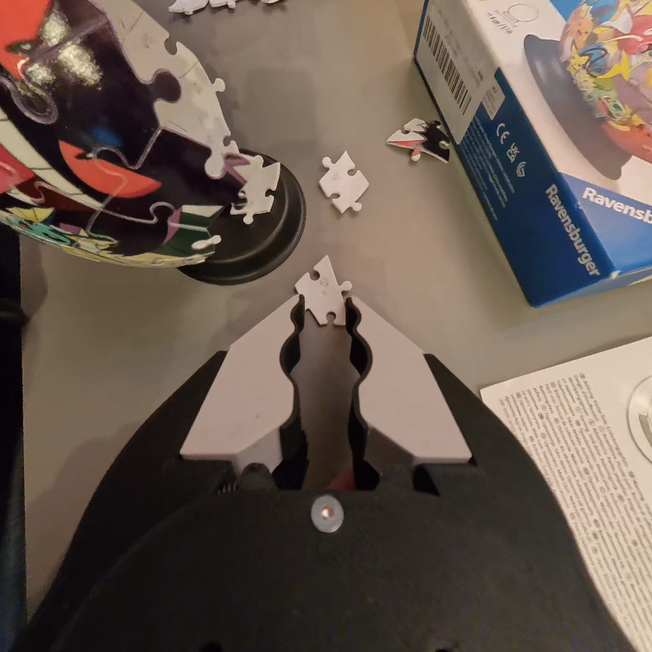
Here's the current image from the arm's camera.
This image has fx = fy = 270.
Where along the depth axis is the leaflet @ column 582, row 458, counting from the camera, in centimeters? Roughly 13.5 cm
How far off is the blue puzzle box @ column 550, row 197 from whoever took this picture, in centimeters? Roughly 12.2 cm
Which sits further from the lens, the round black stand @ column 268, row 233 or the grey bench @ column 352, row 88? The grey bench
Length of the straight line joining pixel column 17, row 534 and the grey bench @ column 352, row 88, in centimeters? Roughly 33.4 cm
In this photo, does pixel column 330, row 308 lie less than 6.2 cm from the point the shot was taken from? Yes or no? No
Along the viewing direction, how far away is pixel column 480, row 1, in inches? Roughly 5.4 in
